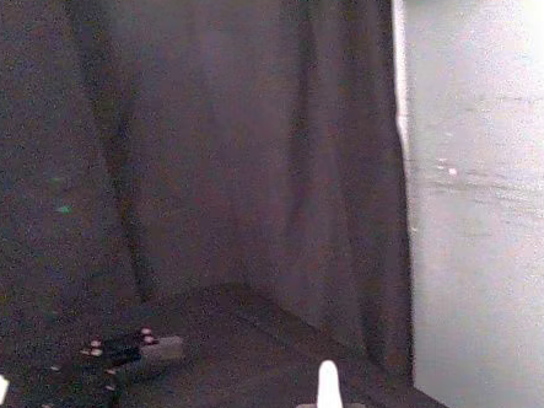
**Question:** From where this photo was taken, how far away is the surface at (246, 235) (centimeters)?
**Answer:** 88.6 cm, roughly.

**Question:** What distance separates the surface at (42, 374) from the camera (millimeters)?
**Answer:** It's 370 mm away.

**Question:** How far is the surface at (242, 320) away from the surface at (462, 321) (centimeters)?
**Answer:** About 38.9 cm, straight-line.

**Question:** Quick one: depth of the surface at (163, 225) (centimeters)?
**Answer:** 84.1 cm, roughly.

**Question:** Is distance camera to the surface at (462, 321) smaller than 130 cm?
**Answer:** Yes.

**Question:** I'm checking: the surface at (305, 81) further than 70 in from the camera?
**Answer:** No.

